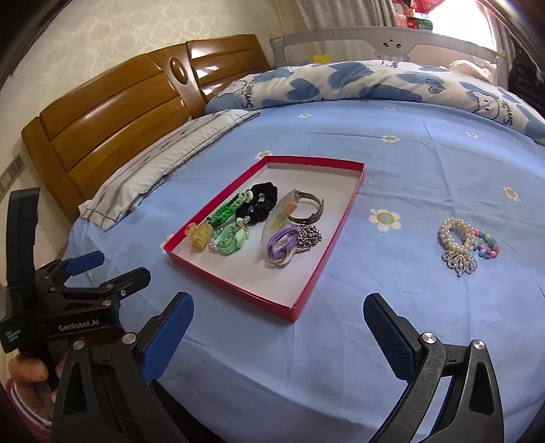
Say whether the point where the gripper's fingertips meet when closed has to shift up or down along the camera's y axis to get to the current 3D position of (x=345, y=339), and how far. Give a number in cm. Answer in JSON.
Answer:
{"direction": "down", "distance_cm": 5.7}

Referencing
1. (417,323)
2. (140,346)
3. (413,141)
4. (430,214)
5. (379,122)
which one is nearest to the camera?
(140,346)

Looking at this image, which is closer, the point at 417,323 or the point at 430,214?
the point at 417,323

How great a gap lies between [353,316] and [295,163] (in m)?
0.319

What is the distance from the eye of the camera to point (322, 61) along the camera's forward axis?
3.969ft

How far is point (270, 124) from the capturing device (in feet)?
2.184

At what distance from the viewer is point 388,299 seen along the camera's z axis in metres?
0.181

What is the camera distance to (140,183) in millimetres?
501

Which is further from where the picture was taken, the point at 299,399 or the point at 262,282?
the point at 262,282

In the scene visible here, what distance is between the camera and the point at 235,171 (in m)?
0.462

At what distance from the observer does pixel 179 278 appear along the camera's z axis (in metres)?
0.259

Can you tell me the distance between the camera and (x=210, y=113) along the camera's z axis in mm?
899

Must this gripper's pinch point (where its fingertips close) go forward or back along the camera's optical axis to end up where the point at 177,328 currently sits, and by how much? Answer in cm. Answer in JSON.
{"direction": "back", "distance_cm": 4.0}

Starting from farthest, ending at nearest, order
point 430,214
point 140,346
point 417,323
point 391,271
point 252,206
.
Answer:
1. point 252,206
2. point 430,214
3. point 391,271
4. point 417,323
5. point 140,346

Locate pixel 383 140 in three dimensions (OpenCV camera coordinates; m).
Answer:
(0.257, -0.227, 0.425)

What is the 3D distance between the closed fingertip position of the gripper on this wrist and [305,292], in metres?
0.065

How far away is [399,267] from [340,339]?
105 millimetres

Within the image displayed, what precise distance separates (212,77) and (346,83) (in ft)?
2.748

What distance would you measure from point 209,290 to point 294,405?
0.526 ft

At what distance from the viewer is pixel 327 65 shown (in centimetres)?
71.8

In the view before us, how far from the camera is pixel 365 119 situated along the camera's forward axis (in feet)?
1.791

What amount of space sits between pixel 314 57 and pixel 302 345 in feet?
6.074

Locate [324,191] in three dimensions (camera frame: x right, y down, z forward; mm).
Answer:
(78, -70, 333)

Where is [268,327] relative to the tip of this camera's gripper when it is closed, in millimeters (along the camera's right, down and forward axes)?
(-10, 54, 59)

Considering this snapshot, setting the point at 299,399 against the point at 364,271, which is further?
the point at 364,271

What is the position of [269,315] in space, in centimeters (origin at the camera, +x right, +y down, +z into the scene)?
(-0.8, 8.0, 19.8)

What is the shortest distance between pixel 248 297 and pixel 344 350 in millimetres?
102
